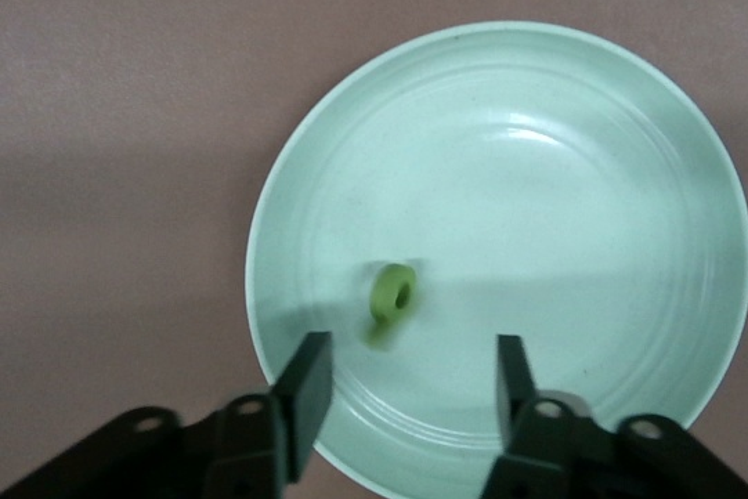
Work out how much the end effector should move sideways and vertically to point at the plate at pixel column 609, row 250. Write 'unknown' for anything that's not in the picture.
Right by 0.079 meters and up by 0.024 meters.
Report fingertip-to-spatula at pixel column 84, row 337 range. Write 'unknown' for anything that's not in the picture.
unknown
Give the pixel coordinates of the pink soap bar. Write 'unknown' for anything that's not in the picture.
unknown
